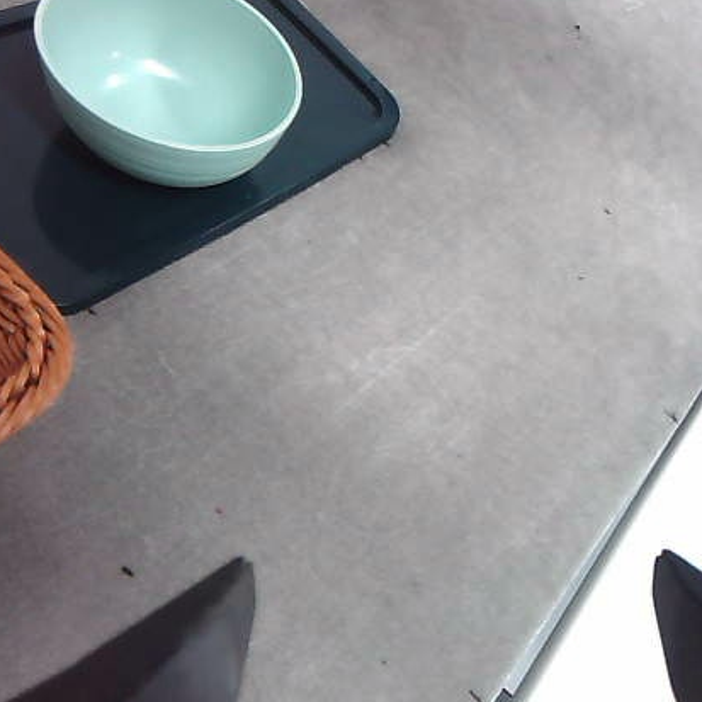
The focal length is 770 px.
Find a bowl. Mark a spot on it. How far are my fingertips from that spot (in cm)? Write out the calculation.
Where the fingertips would meet: pixel (463, 575), depth ≈ 12.3 cm
Bowl: pixel (169, 75), depth ≈ 42.7 cm
Forward = object depth - fingertip depth = 42.7 - 12.3 = 30.4 cm
Right of the fingertips ≈ -15.9 cm
Down from the fingertips ≈ -20.3 cm
Straight-line distance = √(forward² + right² + down²) = √(30.4² + (-15.9)² + (-20.3)²) = 39.9 cm
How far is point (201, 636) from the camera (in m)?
0.10
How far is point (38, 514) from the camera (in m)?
0.31
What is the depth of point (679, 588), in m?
0.11
